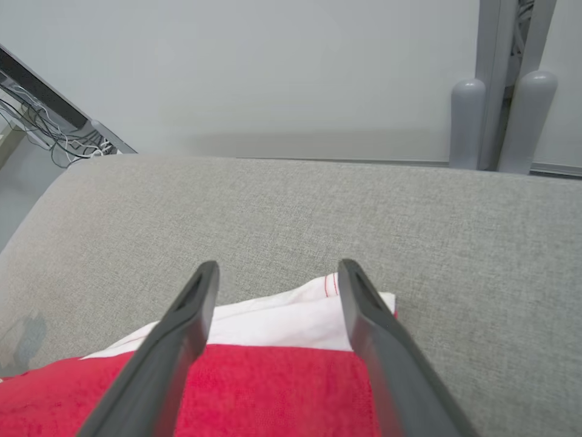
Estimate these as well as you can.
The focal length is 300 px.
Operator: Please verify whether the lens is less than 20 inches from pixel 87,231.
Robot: yes
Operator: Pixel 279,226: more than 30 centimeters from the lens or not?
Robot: no
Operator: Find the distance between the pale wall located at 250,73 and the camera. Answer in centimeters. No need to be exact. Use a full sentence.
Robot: From the viewpoint of this photo, the pale wall located at 250,73 is 46 centimeters away.
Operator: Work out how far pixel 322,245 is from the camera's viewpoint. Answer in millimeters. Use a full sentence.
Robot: Seen from the camera, pixel 322,245 lies at a depth of 207 millimeters.
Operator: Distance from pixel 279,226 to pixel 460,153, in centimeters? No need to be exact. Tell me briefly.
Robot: Straight-line distance, pixel 460,153 to pixel 279,226: 34 centimeters.
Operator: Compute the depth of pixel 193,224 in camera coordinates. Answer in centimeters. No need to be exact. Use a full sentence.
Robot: The range from the camera to pixel 193,224 is 27 centimeters.
